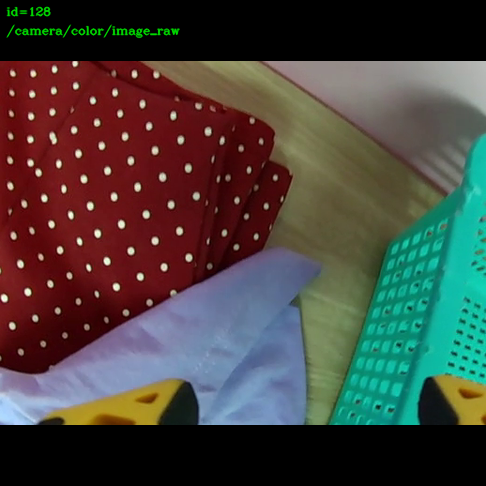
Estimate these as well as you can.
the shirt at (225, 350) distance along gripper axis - 6.9 cm
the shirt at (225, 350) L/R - left
